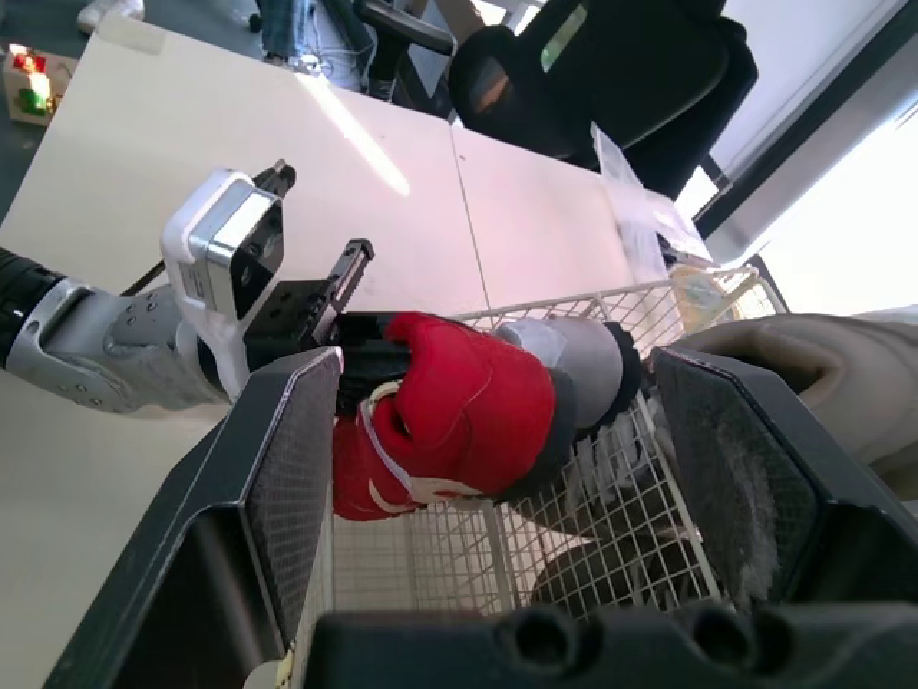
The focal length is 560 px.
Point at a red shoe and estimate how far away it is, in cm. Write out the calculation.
Position in the image: (476, 422)
Edge pixels: (357, 416), (574, 416)
Size in pixels = 574 - 357 = 217 px
Physical size ≈ 7.8 cm
Depth = focal length × physical size / size in pixels = 560 × 7.8 / 217 = 20.1 cm
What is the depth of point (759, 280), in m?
0.323
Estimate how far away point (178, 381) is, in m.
0.271
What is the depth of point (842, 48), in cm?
92.8
